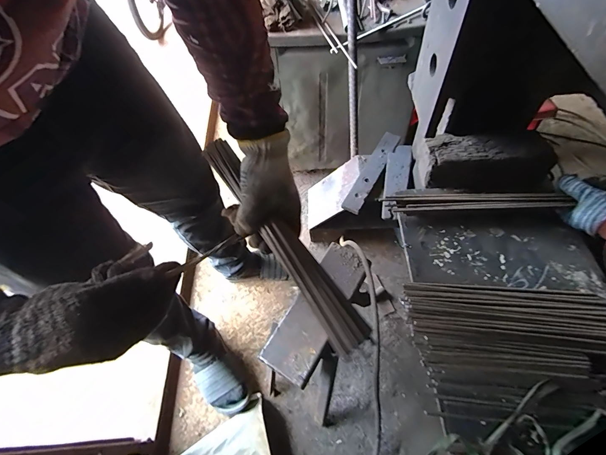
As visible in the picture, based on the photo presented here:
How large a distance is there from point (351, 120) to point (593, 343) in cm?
65.7

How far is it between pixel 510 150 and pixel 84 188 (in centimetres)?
73.6

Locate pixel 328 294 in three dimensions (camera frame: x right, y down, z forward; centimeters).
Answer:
(2.8, 7.4, 35.8)

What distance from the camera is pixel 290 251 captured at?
0.381m

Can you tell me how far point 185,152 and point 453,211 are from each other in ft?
1.676

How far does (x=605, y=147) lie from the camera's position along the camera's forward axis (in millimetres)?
1157

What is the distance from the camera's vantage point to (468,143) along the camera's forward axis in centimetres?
60.5

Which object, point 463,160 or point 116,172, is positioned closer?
point 116,172

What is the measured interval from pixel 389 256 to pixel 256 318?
17.58 inches

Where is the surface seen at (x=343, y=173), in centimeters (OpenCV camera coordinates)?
(11.5, -15.6, 90.7)

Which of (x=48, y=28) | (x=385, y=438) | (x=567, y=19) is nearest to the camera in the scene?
(x=48, y=28)

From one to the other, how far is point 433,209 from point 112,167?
1.847 feet

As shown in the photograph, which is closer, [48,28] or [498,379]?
[48,28]

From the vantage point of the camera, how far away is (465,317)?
0.498m

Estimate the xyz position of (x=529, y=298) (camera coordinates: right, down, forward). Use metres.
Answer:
(0.371, 0.114, 0.520)

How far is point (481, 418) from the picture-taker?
444mm

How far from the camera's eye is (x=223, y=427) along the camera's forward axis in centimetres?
80.1

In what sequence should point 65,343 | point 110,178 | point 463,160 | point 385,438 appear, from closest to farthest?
1. point 65,343
2. point 110,178
3. point 463,160
4. point 385,438

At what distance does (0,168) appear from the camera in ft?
1.367

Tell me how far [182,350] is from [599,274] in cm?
85.0

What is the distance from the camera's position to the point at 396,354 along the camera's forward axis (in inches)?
33.93

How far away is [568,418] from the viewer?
17.26 inches

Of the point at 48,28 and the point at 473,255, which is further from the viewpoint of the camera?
the point at 473,255
